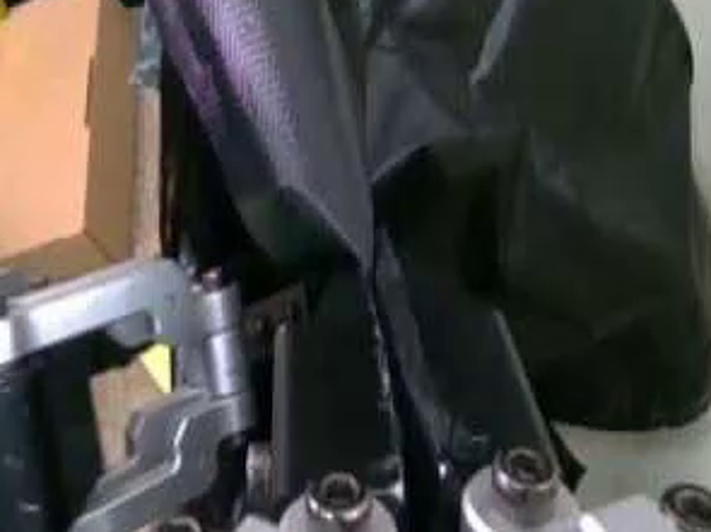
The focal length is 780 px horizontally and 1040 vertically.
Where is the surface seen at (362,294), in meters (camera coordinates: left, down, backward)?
(-0.001, 0.003, -0.126)

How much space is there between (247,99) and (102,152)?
44.4cm

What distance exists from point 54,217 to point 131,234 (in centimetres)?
5.7

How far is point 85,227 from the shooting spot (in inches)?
20.10

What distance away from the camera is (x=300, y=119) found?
133 mm

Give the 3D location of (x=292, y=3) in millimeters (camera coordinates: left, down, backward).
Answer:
(11, -34, -135)

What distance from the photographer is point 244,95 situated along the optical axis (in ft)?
0.440

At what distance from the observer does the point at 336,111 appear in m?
0.135

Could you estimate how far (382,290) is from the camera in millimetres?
125

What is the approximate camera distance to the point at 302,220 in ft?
0.434

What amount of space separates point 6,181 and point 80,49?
93 mm

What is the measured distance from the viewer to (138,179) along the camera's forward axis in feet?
1.902

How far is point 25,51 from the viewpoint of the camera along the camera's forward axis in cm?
59.3

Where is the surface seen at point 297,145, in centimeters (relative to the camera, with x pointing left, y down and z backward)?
(1.0, -1.5, -13.2)

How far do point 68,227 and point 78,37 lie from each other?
129 millimetres

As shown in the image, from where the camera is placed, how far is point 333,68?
13.6 cm
